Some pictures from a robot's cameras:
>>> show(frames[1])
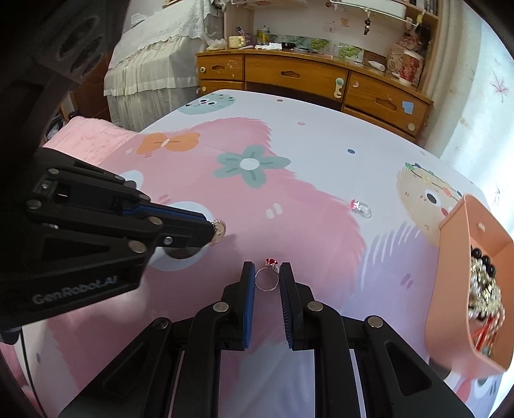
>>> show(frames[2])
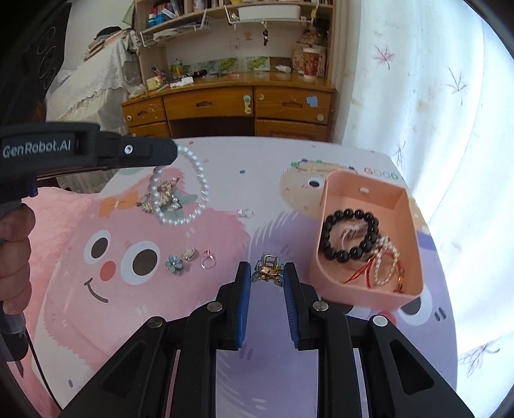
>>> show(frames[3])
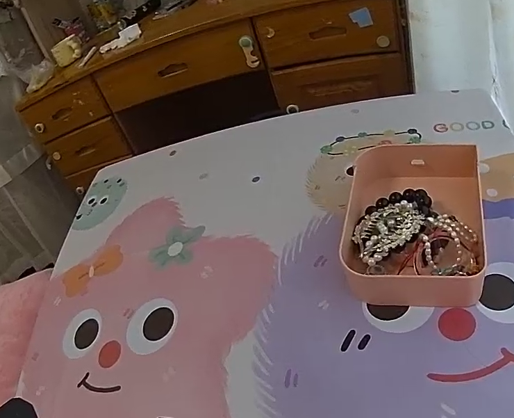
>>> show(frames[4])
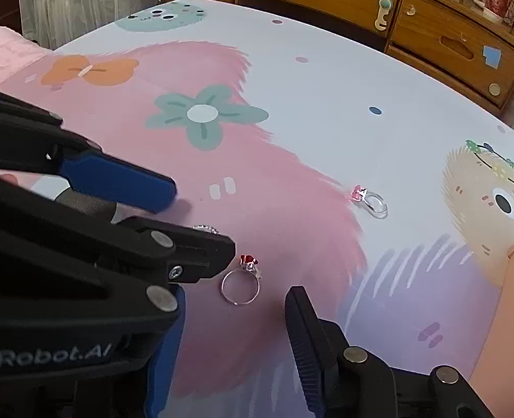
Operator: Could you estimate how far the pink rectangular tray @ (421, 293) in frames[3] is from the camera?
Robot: About 35.0 cm.
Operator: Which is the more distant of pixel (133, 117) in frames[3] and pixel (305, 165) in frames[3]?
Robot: Looks like pixel (133, 117) in frames[3].
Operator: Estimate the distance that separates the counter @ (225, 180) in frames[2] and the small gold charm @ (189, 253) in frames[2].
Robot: It's about 15.5 cm.
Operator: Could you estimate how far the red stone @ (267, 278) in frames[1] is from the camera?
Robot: Somewhere near 13.4 cm.
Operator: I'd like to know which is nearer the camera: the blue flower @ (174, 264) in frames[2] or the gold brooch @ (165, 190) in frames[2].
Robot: The blue flower is nearer the lens.
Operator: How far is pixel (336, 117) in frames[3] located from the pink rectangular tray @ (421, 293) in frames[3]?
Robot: It's about 35.7 cm.
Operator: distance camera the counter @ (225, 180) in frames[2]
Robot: It's about 34.5 cm away.
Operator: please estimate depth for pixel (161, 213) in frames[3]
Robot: Maybe 61.0 cm.
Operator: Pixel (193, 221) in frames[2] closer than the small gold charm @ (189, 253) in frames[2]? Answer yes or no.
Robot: No.
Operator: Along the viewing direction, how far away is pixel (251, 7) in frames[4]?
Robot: Roughly 86.8 cm.
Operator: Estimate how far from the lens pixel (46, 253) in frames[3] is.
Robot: Close to 159.9 cm.
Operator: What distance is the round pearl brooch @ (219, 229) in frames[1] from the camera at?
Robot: 14.6 cm, roughly.
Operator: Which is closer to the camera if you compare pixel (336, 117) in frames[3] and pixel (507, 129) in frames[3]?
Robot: That's pixel (507, 129) in frames[3].
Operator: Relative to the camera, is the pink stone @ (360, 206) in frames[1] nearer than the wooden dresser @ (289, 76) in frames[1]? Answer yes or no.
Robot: Yes.
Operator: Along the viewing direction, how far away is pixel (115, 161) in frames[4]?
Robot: It's 11.9 cm away.
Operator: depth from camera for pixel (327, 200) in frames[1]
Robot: I'd estimate 18.1 cm.
